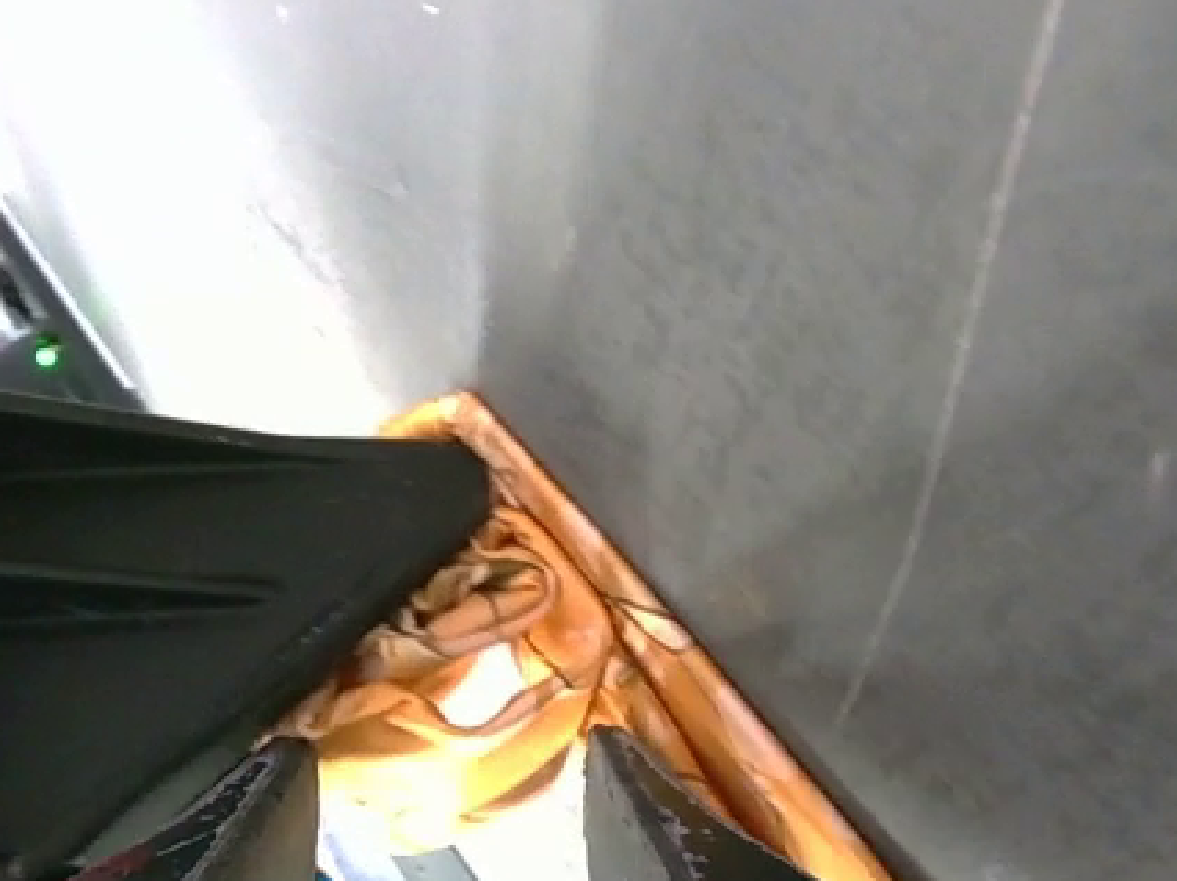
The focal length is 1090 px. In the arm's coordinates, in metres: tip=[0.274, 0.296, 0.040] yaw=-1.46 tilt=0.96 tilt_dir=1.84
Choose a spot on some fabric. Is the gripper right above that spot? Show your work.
Fabric: pixel (542, 597)
Spot straight below the gripper: (450, 747)
Gap right in the image ≈ -0.005 m (measured parallel to the ground, though from here the point appears right of the landing spot)
Gap up in the image ≈ 0.015 m
Image right, in the arm's axes = (cos(yaw), sin(yaw)) = (cos(-1.46), sin(-1.46)) = (0.111, -0.994)
Image up, in the arm's axes = (-sin(yaw), cos(yaw)) = (0.994, 0.111)
Move = gap right × image right + gap up × image up = -0.005 × (0.111, -0.994) + 0.015 × (0.994, 0.111) = (0.014, 0.007) m
New position = tip + move = (0.274, 0.296) + (0.014, 0.007) = (0.288, 0.303) m
Length of the move = √(0.014² + 0.007²) = 0.016 m
Lined up (within 0.02 m)? 0.016 < 0.02, so yes
